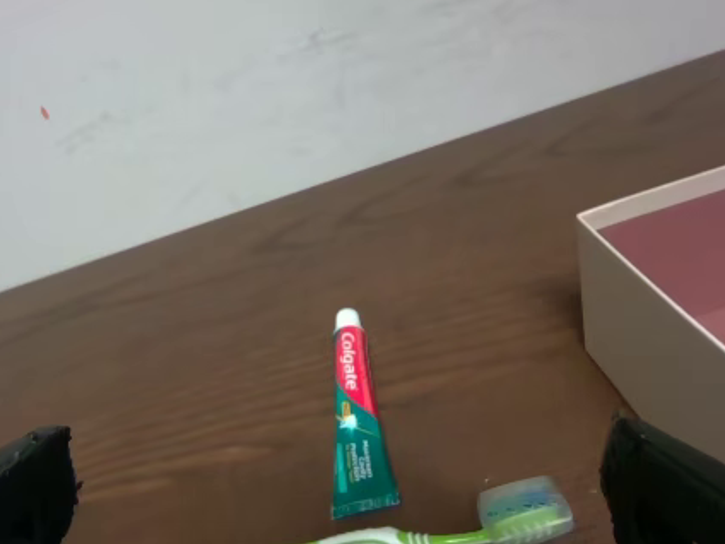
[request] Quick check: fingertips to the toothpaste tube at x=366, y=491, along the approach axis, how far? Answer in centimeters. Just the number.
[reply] 12.4
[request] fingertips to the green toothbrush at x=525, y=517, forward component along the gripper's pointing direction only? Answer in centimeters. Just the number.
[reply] 9.2
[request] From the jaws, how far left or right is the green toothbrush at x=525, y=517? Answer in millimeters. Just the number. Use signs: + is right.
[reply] 85
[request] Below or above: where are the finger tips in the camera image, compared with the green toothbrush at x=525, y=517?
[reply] above
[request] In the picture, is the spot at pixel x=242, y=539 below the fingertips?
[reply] yes
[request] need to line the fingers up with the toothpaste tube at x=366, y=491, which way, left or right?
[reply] right
